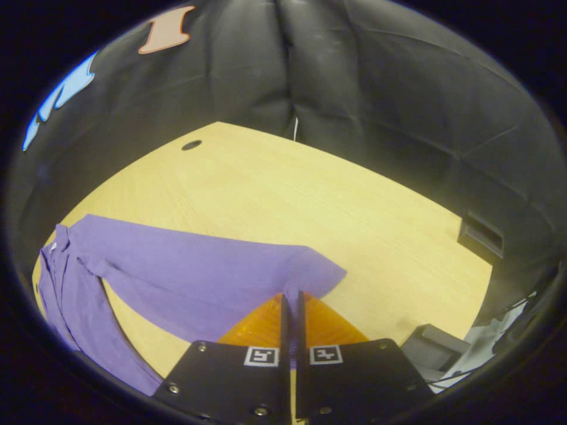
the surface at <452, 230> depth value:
18 cm
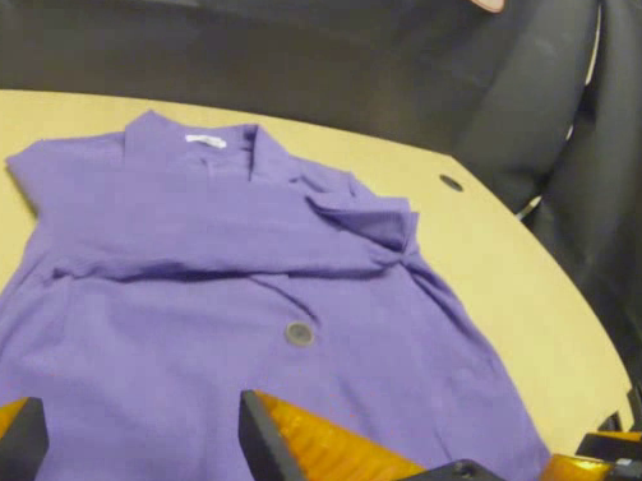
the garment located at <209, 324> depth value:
28 cm
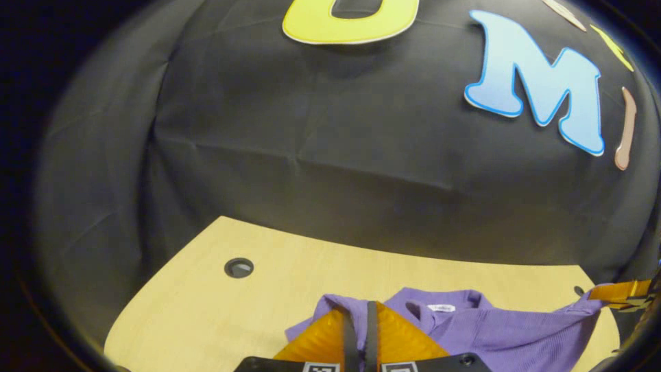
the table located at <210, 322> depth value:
24 cm
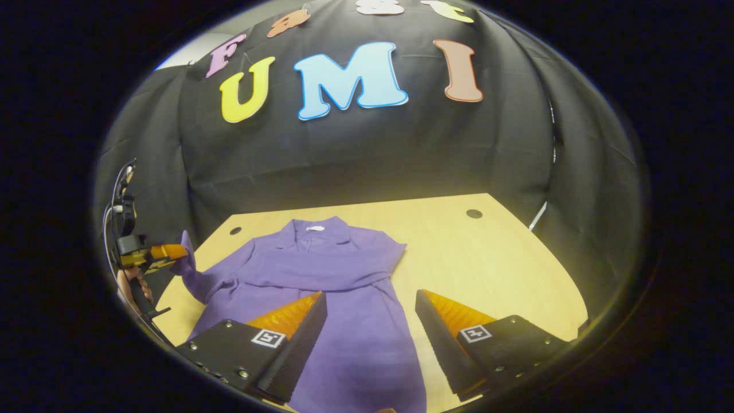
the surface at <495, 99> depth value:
40 cm
